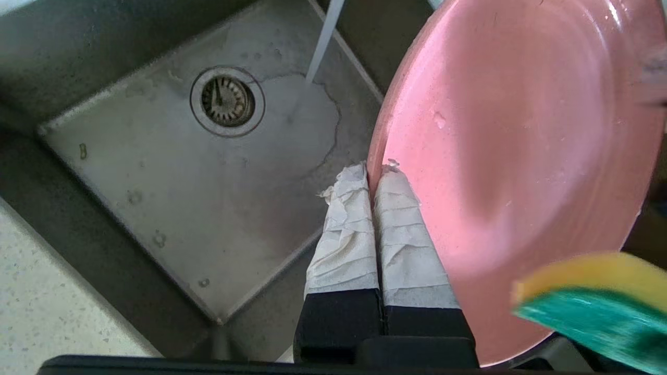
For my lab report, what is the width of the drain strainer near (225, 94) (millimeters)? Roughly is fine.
Around 116 millimeters, I'd say.
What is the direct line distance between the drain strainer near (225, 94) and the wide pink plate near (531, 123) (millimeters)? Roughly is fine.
They're about 489 millimeters apart.
